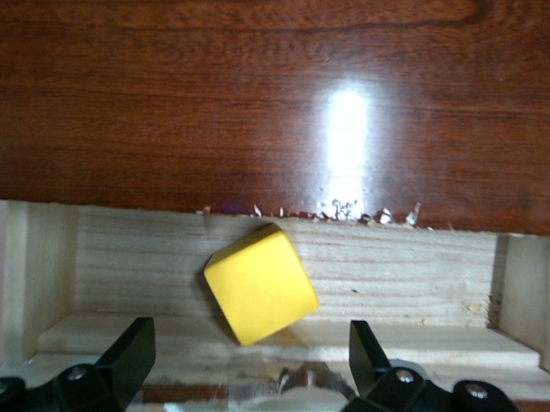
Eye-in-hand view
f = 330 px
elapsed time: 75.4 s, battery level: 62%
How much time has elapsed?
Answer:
75.4 seconds
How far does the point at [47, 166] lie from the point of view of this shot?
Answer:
13 cm.
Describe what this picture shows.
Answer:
A cube lies in an open, pale wooden drawer or box below a glossy wood-grained surface, with black gripper fingers at the bottom edge.
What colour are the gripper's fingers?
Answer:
The gripper's fingers are black.
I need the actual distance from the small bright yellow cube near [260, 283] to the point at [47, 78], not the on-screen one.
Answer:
13 cm.
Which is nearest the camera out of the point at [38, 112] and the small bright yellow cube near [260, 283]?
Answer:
The point at [38, 112].
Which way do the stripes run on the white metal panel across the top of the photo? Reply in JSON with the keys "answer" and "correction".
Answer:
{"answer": null, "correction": "The panel across the top isn't white metal with stripes; it is a shiny reddish-brown surface with a wood grain."}
